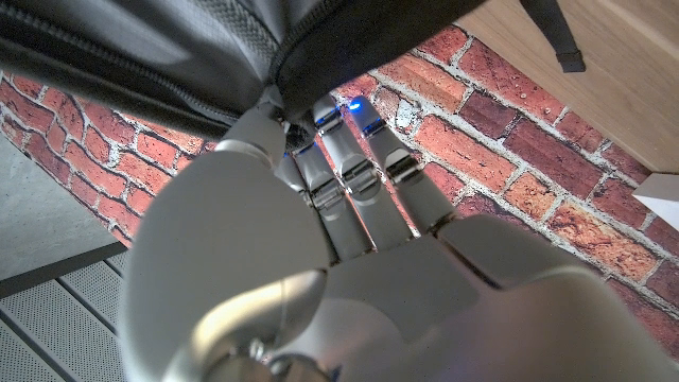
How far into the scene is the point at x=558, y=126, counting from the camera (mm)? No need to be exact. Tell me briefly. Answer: Depth: 421mm.
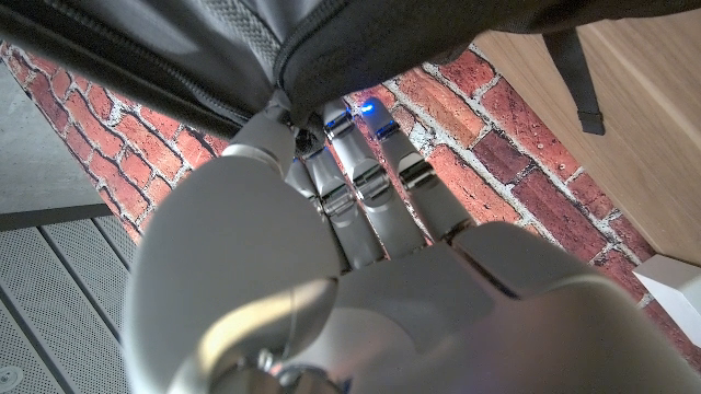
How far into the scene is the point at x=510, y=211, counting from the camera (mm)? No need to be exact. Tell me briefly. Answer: Depth: 437mm.
